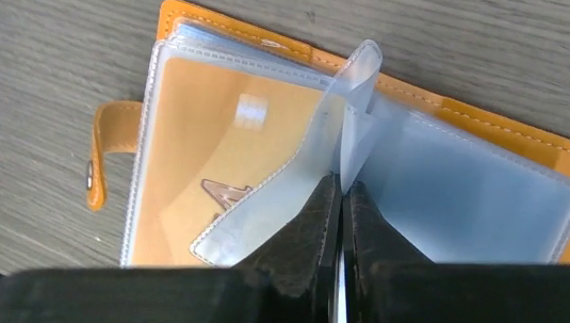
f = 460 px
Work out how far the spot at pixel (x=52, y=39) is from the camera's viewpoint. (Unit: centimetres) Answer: Its depth is about 19.6cm.
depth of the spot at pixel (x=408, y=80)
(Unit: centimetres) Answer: I'd estimate 13.7cm.
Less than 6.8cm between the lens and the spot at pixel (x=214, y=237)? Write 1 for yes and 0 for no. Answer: 0
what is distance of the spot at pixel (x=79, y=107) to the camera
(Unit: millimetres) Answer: Its depth is about 200mm.
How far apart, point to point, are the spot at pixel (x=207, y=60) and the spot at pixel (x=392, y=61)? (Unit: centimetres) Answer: Looks like 6.0cm.
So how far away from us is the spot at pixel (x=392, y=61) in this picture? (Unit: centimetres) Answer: Somewhere near 13.7cm.
